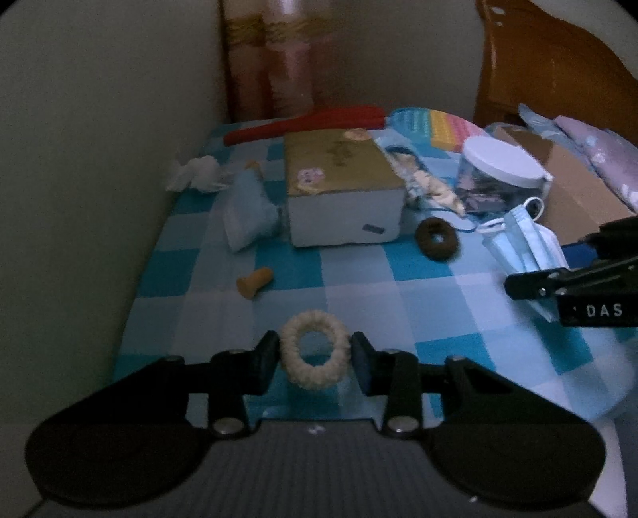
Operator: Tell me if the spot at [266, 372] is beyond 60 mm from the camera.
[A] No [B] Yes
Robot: [B] Yes
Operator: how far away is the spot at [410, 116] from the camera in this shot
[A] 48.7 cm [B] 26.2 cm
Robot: [A] 48.7 cm
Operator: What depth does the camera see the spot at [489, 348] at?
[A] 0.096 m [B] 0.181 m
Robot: [B] 0.181 m
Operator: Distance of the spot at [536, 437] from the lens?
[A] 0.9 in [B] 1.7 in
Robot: [B] 1.7 in
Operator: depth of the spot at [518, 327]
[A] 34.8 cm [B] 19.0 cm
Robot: [B] 19.0 cm
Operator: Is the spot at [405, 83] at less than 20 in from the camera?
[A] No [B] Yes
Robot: [A] No
